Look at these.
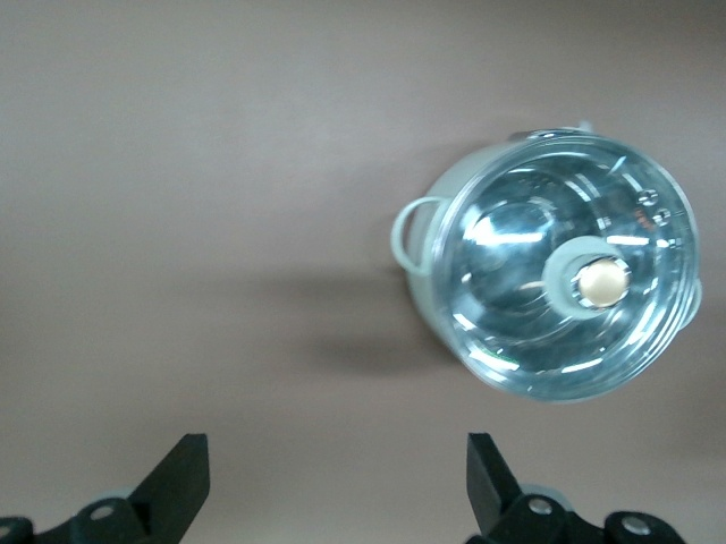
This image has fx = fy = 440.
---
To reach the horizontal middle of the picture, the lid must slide left.
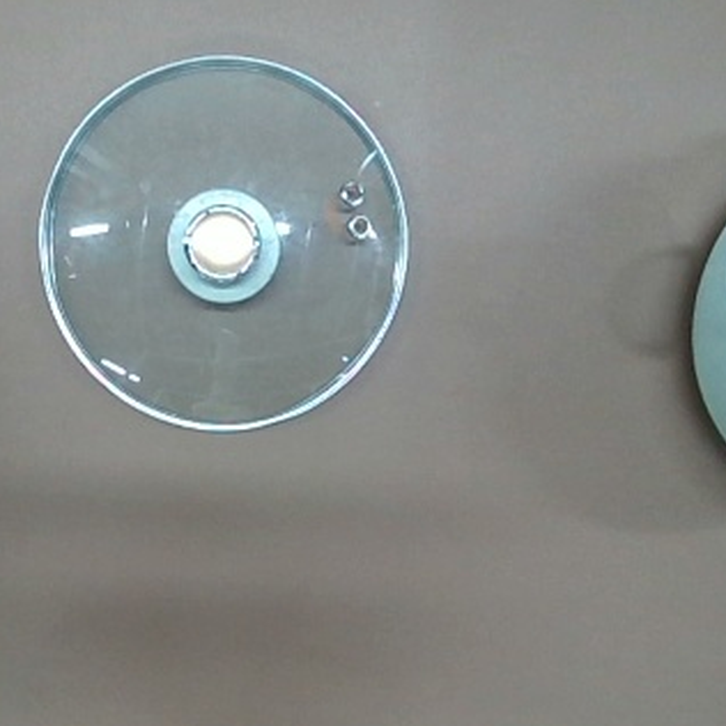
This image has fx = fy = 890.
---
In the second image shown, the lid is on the left.
